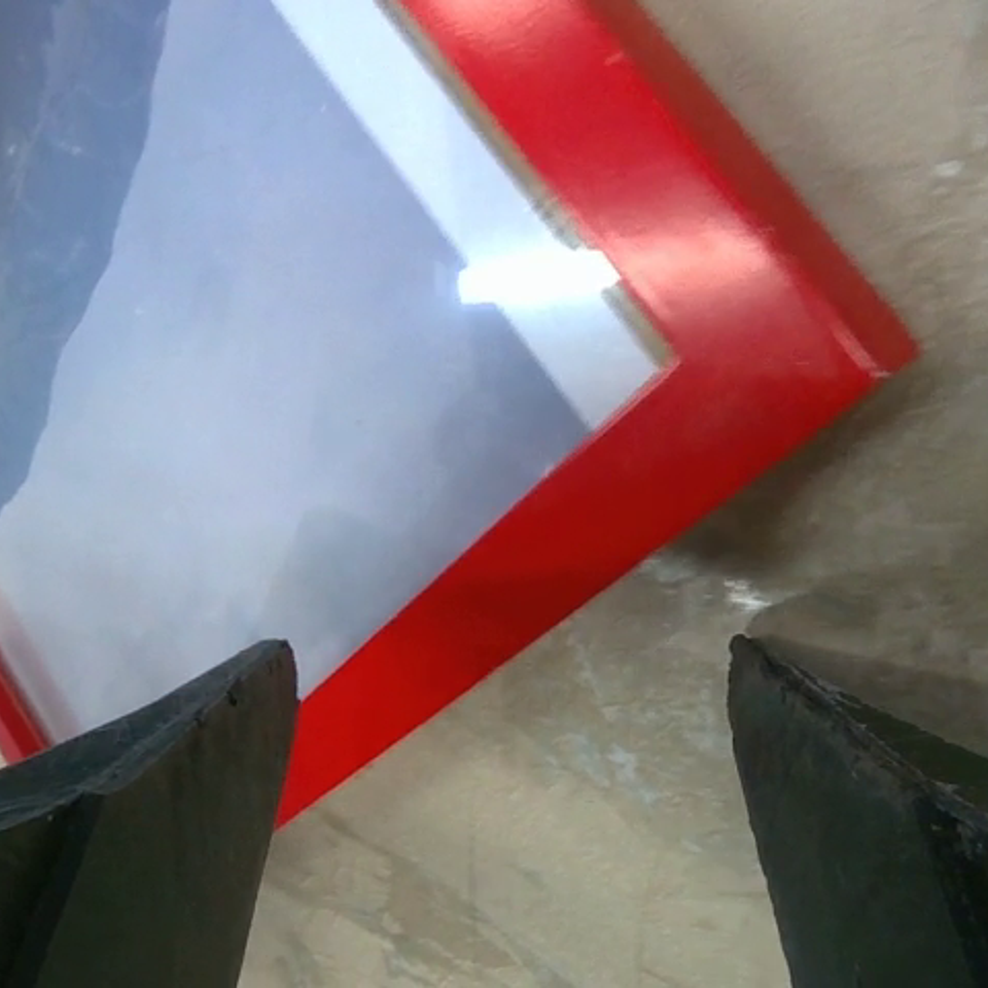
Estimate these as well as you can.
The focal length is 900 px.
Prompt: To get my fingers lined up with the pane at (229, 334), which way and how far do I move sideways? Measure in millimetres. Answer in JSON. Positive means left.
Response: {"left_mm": 66}

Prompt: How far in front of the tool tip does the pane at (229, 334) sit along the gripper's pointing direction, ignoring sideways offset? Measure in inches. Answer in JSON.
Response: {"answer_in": 3}

